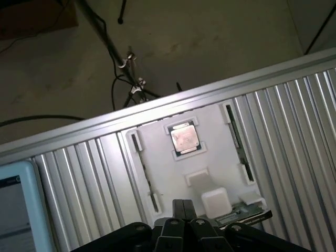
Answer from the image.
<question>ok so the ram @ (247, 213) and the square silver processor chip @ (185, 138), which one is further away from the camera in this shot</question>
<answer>square silver processor chip</answer>
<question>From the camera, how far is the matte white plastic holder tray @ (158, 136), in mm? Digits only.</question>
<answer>368</answer>
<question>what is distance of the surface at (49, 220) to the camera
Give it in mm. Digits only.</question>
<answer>365</answer>
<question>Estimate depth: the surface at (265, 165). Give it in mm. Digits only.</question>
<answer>378</answer>
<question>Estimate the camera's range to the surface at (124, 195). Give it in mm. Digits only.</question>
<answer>370</answer>
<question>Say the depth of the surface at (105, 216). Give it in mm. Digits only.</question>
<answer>367</answer>
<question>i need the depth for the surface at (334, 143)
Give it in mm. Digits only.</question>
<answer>380</answer>
